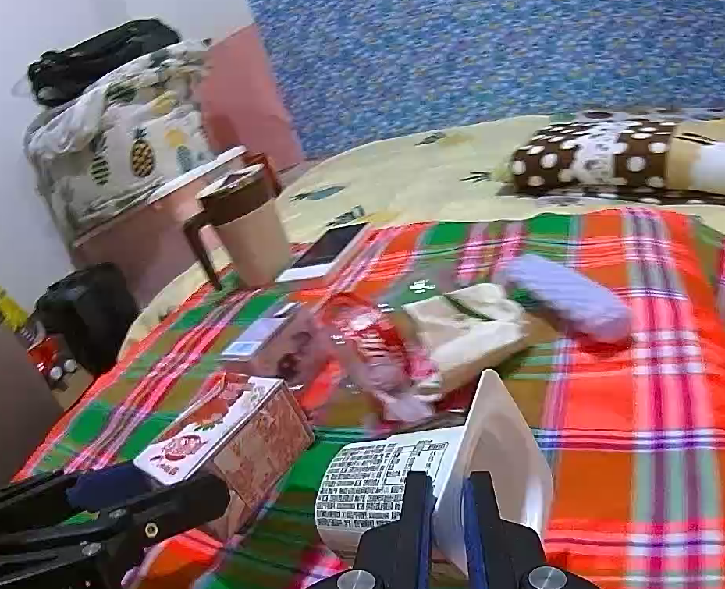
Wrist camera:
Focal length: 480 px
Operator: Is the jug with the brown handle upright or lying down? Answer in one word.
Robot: Upright
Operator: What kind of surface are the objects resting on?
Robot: They are on a colourful plaid cloth spread over what looks like a bed.
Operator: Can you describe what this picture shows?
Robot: A black gripper is at a white tub with printed text, with small boxes, a packet, a jug and other items spread out on a bright plaid cloth.
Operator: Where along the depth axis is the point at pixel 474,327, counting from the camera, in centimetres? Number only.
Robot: 29.1
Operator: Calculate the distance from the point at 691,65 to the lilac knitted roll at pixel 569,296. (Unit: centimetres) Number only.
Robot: 129.7
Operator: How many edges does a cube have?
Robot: Twelve edges
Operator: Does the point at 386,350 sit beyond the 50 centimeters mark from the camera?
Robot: no
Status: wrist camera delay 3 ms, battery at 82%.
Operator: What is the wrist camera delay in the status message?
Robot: The wrist camera delay is 3 ms.
